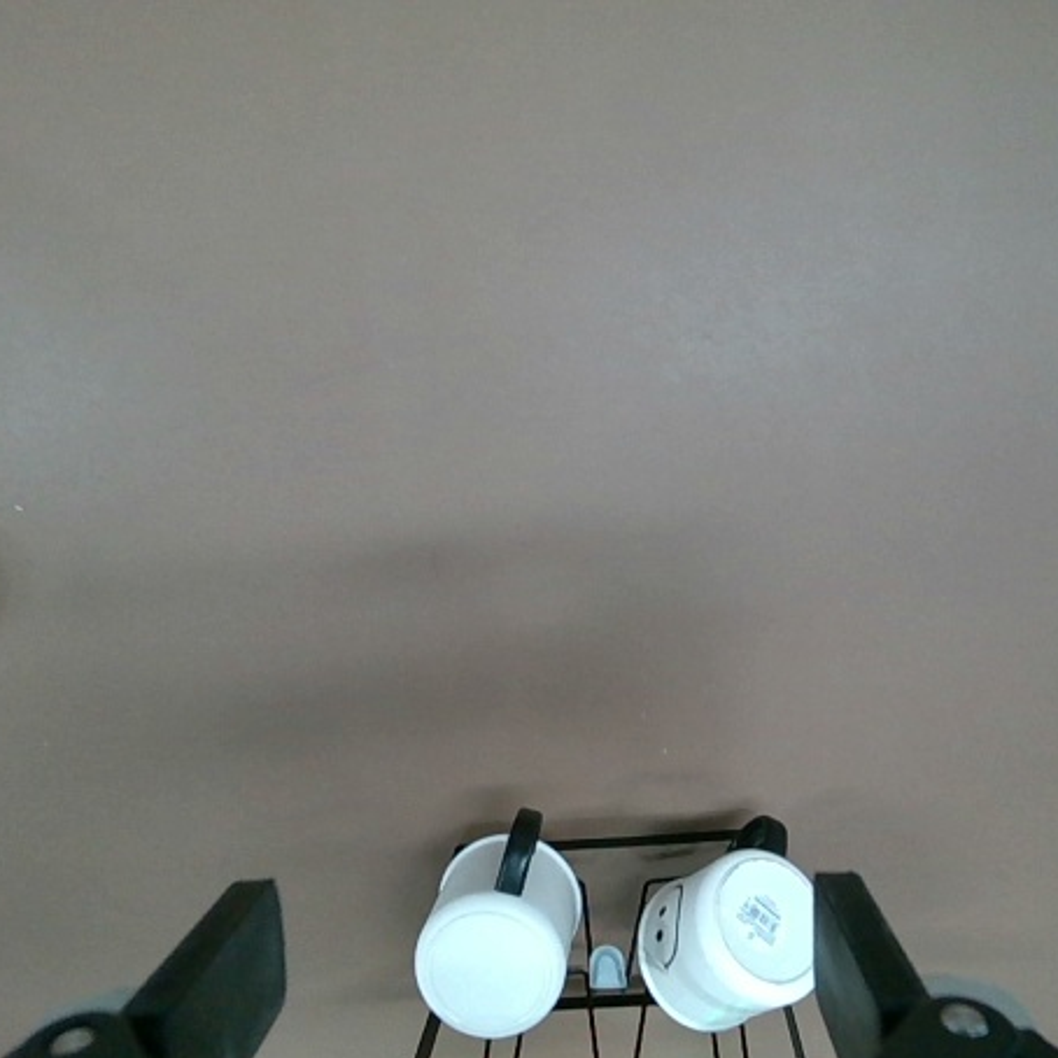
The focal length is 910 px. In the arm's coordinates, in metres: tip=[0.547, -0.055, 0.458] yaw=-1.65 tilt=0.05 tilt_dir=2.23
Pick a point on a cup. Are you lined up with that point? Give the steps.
Cup: at (506, 910)
Where the gripper would land: (612, 551)
Offset right in the picture ≈ -0.058 m
Offset up in the picture ≈ -0.183 m
Picture right, in the arm's axes = (cos(yaw), sin(yaw)) = (cos(-1.65), sin(-1.65)) = (-0.079, -0.997)
Picture up, in the arm's axes = (-sin(yaw), cos(yaw)) = (0.997, -0.079)
Move = offset right × picture right + offset up × picture up = -0.058 × (-0.079, -0.997) + (-0.183) × (0.997, -0.079) = (-0.178, 0.072) m
New position = tip + move = (0.547, -0.055) + (-0.178, 0.072) = (0.369, 0.017) m
Length of the move = √((-0.178)² + 0.072²) = 0.192 m
Lined up (within 0.02 m)? 0.192 ≥ 0.02, so no
